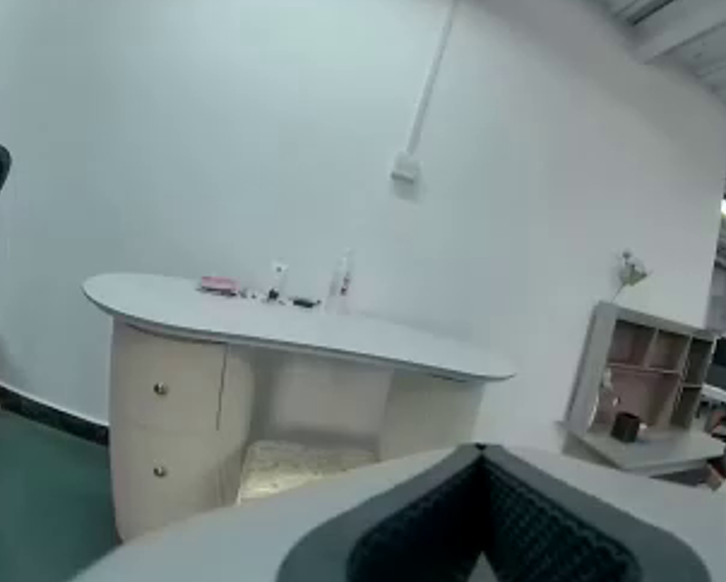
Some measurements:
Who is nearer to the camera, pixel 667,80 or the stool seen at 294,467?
The stool seen at 294,467, I think.
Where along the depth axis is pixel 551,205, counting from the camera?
Roughly 1.38 m.
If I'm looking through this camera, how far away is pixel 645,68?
Close to 1.34 m.
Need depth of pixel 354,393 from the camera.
Depth: 1.40 m.
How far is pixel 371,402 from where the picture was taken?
Somewhere near 1.41 m.
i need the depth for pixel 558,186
I'd estimate 1.38 m.
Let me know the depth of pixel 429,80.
1.29 m or so.
